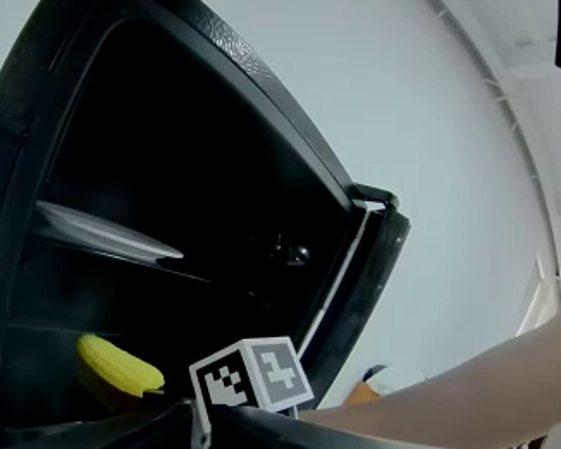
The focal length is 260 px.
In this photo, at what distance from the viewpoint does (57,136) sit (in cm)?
9.0

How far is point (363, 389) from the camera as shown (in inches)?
51.12

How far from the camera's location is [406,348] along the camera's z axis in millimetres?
1498

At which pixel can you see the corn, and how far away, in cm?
(121, 367), 26.8 cm

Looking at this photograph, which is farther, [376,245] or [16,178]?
[376,245]

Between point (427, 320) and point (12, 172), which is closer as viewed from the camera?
point (12, 172)

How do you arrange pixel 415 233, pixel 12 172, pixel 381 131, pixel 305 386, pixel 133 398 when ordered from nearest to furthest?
1. pixel 12 172
2. pixel 305 386
3. pixel 133 398
4. pixel 381 131
5. pixel 415 233

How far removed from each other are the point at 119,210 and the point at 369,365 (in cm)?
147.9

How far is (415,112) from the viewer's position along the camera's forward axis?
127.4cm

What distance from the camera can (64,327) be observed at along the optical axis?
0.321 meters

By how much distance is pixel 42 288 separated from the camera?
29.1 cm

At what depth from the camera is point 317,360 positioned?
31.7cm

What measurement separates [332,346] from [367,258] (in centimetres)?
11.9

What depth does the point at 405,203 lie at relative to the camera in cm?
127.9

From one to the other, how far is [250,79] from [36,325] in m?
0.473

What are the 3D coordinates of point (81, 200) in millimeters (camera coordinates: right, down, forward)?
(-284, -48, 312)

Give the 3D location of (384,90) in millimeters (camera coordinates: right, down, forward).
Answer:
(463, -576, 1127)

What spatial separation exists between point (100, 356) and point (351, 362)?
4.234ft
